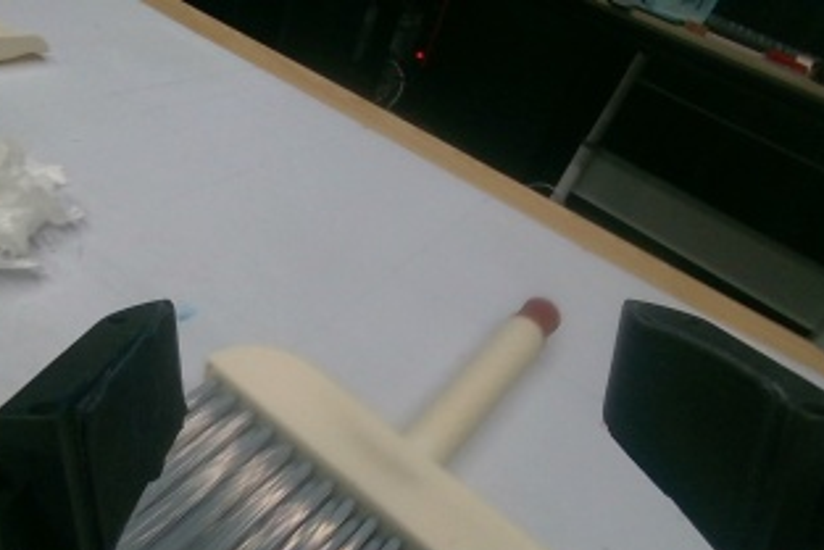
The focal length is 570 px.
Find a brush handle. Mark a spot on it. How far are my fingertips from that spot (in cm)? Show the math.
Where the fingertips would meet: pixel (394, 348), depth: about 11.2 cm
Brush handle: pixel (438, 435), depth: about 24.6 cm
Ahead = object depth - fingertip depth = 24.6 - 11.2 = 13.4 cm
Right of the fingertips: about 2.9 cm
Down from the fingertips: about 4.5 cm
Distance = sqrt(ahead^2 + right^2 + down^2) = sqrt(13.4^2 + 2.9^2 + 4.5^2) = 14.4 cm
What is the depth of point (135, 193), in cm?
31.9
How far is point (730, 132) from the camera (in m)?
1.41
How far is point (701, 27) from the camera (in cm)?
110.9
